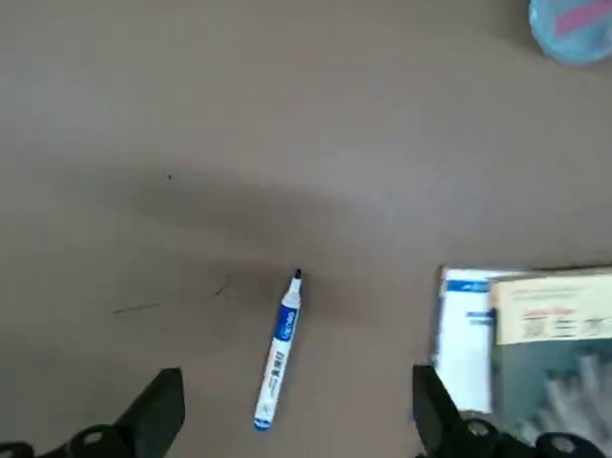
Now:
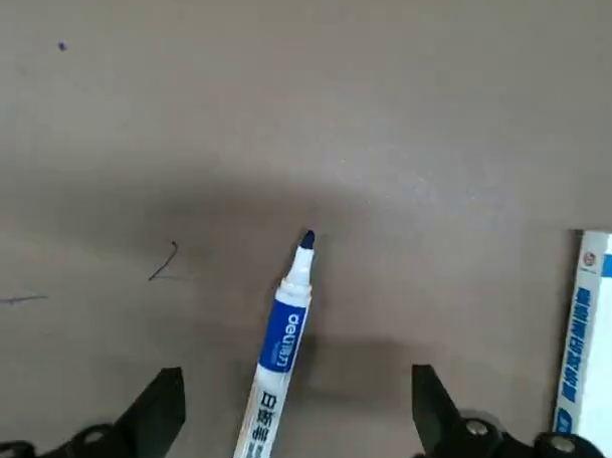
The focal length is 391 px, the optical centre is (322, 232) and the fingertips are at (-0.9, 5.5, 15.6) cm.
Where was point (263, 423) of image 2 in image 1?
[277, 367]
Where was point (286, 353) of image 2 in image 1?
[288, 331]
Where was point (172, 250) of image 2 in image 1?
[226, 280]
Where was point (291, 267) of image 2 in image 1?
[289, 289]
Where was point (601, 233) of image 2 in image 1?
[446, 268]
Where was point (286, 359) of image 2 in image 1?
[288, 334]
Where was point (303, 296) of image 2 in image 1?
[296, 303]
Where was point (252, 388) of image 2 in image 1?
[271, 349]
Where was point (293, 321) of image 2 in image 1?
[291, 316]
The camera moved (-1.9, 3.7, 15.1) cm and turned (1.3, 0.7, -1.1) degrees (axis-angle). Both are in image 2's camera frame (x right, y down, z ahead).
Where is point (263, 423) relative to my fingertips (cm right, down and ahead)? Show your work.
Match in image 1: (277, 367)
Lens distortion: small
With the camera's turn undone = (277, 367) rotated by (-1.3, -0.7, 1.1) degrees = (269, 376)
Disparity in y = 376 - 423 = -47 px
Pixels from centre = 376 - 232 = 144 px
Depth = (focal length * move down - pixels from centre * move ahead) / disparity = (391 * 3.7 - 144 * 15.1) / (-47) = (1446.7 - 2174.4) / (-47) = -727.7 / (-47) = 15.5 cm
Right of the camera = (x - centre x) * depth / focal length = (263 - 322) * 15.5 / 391 = -2.3 cm
Down from the camera = (y - centre y) * depth / focal length = (423 - 232) * 15.5 / 391 = 7.6 cm
Offset = (right, down, depth) - fingertips = (-2.3, 7.6, 15.5) - (-0.9, 5.5, 15.6) = (-1.4, 2.1, -0.1) cm
Between the fingers? no
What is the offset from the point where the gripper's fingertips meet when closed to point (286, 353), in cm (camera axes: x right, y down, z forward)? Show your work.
Match in image 1: (288, 331)
Lens distortion: small, but the shift is too small to rely on once the turn is undone
Depth by eye ≈ 15.6 cm
Right of the camera = (x - centre x) * depth / focal length = (286 - 322) * 15.6 / 391 = -1.4 cm
Down from the camera = (y - centre y) * depth / focal length = (353 - 232) * 15.6 / 391 = 4.8 cm
Offset = (right, down, depth) - fingertips = (-1.4, 4.8, 15.6) - (-0.9, 5.5, 15.6) = (-0.5, -0.7, 0.0) cm
Between the fingers? yes
